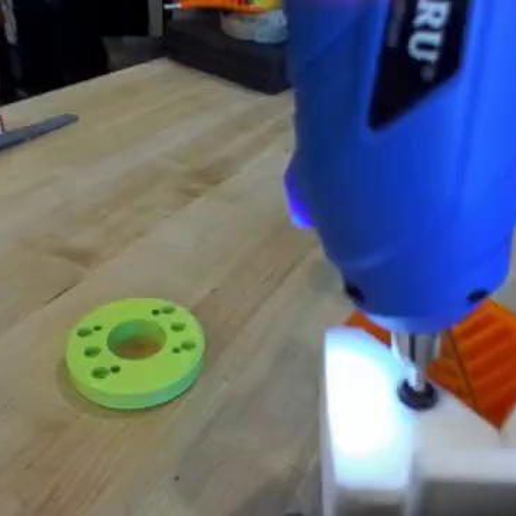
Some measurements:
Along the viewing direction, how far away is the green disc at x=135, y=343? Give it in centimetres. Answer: 36.6 centimetres, roughly.
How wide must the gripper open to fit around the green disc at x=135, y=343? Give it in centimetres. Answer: 8.6 centimetres, roughly.
